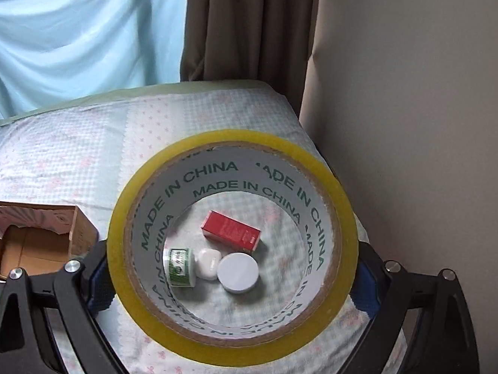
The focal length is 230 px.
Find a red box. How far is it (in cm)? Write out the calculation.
Position in the image: (240, 236)
Edges: (204, 222), (257, 244)
Size in pixels = √((257 - 204)² + (244 - 222)²) = 57 px
True size ≈ 10.1 cm
Depth = focal length · true size / size in pixels = 230 · 10.1 / 57 = 40.8 cm
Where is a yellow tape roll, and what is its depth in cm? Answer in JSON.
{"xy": [181, 333], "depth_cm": 5.8}
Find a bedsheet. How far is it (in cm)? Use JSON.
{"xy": [77, 155], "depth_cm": 53.1}
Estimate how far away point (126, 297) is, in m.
0.064
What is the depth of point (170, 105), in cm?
68.1
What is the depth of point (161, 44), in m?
0.867
